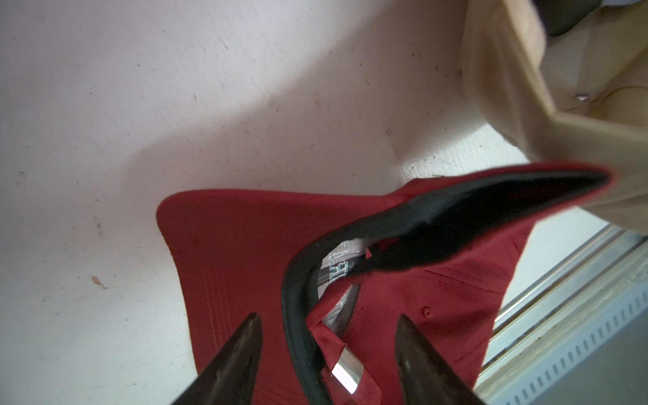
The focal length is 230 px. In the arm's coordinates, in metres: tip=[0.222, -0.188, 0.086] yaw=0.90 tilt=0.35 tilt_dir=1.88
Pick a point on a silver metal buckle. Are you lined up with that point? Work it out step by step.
Silver metal buckle: pixel (345, 368)
Spot straight below the gripper: (304, 252)
Gap right in the picture ≈ 0.024 m
Gap up in the picture ≈ -0.074 m
Picture right, in the arm's axes = (cos(yaw), sin(yaw)) = (cos(0.90), sin(0.90)) = (0.622, 0.783)
Picture up, in the arm's axes = (-sin(yaw), cos(yaw)) = (-0.783, 0.622)
Move = gap right × picture right + gap up × picture up = 0.024 × (0.622, 0.783) + (-0.074) × (-0.783, 0.622) = (0.073, -0.027) m
New position = tip + move = (0.222, -0.188) + (0.073, -0.027) = (0.295, -0.215) m
Distance to move = √(0.073² + (-0.027)²) = 0.078 m
Lined up (within 0.02 m)? 0.078 ≥ 0.02, so no
